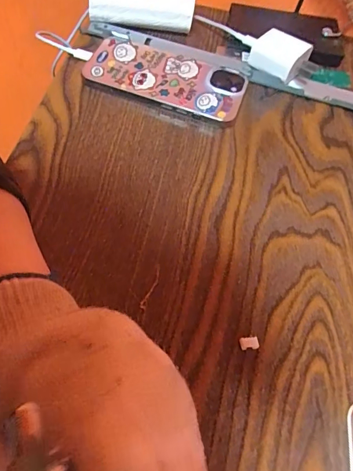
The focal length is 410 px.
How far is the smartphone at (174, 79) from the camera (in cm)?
37.1
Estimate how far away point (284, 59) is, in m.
0.37
